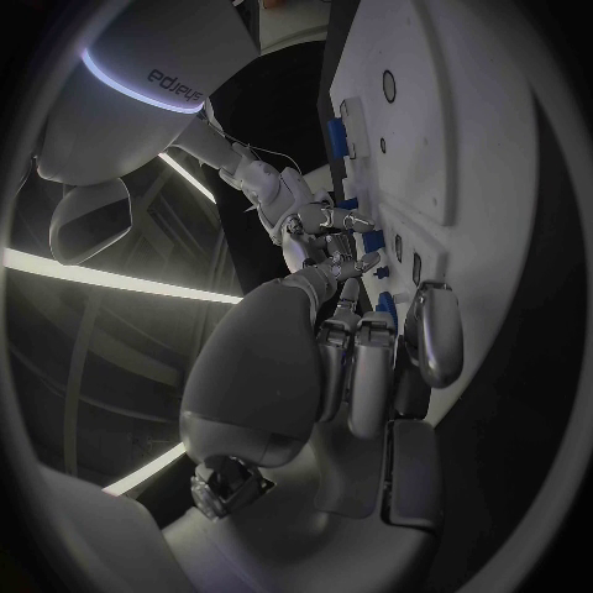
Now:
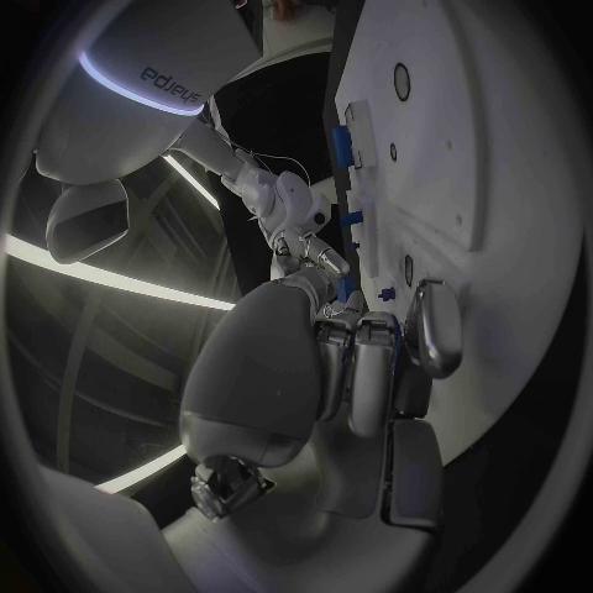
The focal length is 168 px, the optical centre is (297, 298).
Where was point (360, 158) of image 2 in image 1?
[354, 149]
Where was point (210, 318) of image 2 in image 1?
[210, 311]
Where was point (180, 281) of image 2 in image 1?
[179, 276]
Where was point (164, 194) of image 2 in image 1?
[159, 191]
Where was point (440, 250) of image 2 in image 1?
[423, 228]
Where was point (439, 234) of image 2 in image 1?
[422, 215]
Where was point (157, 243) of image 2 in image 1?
[154, 241]
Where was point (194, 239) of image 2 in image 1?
[191, 233]
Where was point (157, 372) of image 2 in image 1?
[160, 369]
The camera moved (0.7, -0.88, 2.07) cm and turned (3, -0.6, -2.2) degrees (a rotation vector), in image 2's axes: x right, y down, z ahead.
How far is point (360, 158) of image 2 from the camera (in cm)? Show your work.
Match in image 1: (354, 149)
Lens distortion: too large to triangulate
Estimated depth ≈ 16.4 cm
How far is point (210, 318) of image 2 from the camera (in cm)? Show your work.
Match in image 1: (210, 311)
Lens distortion: too large to triangulate
Estimated depth ≈ 264.0 cm
